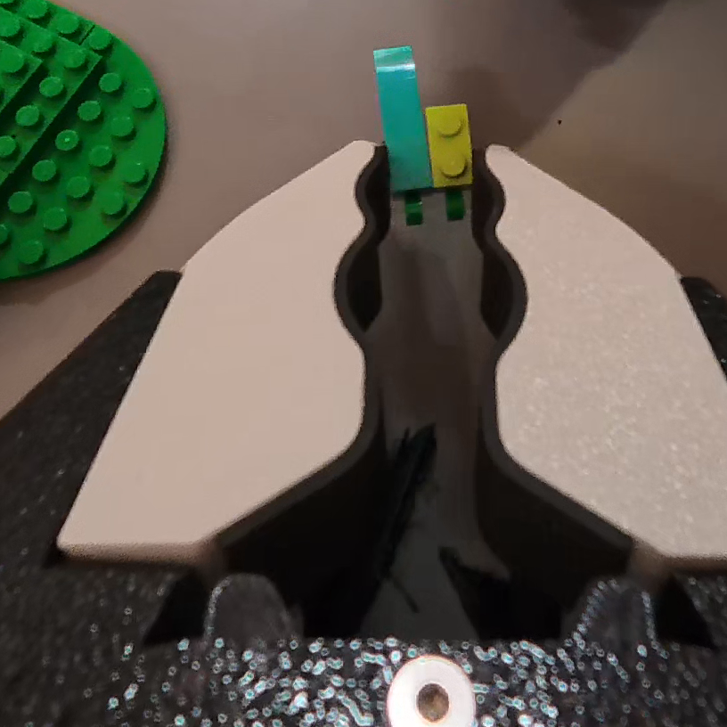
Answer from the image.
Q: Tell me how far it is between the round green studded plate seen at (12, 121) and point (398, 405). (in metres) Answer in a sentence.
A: The Euclidean distance from the round green studded plate seen at (12, 121) to point (398, 405) measures 0.101 m.
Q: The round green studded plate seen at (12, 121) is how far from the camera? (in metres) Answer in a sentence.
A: The round green studded plate seen at (12, 121) appears at a camera distance of 0.150 m.
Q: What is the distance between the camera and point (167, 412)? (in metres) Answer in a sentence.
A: In this image, the depth of point (167, 412) is roughly 0.080 m.
